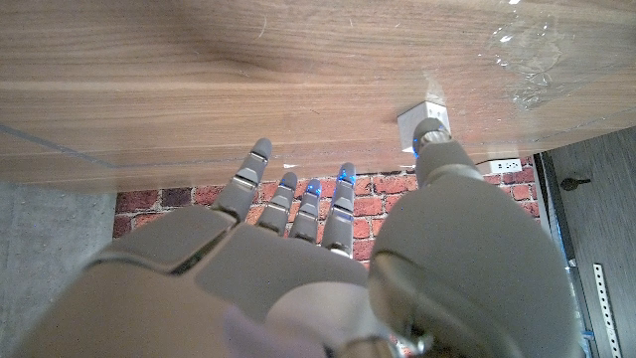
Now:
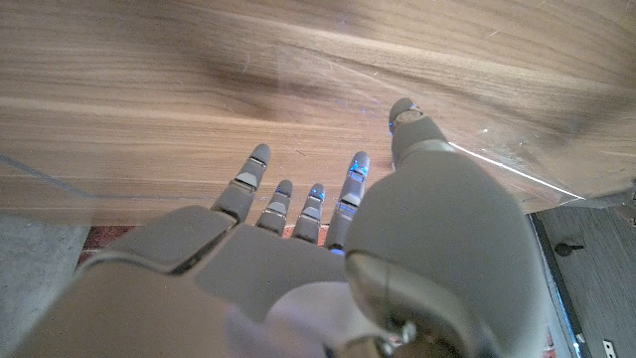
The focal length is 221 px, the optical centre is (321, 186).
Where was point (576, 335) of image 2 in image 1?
[569, 260]
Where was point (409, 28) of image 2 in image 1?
out of view
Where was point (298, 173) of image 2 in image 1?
[312, 131]
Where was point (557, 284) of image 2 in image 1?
[558, 217]
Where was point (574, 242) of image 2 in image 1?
[582, 176]
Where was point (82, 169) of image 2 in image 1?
[106, 143]
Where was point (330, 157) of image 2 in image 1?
[344, 113]
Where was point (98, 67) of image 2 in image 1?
[115, 44]
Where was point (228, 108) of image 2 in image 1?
[243, 74]
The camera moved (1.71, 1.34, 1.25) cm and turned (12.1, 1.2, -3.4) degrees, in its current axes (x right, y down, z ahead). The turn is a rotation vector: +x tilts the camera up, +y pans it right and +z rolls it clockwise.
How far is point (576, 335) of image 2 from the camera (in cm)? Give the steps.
Same point in image 1: (569, 260)
Lens distortion: small, but non-square pixels can throw off triangulation
Estimated depth ≈ 151.0 cm
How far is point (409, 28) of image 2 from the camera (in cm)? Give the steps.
Same point in image 1: out of view, so can't triangulate
Estimated depth ≈ 15.9 cm
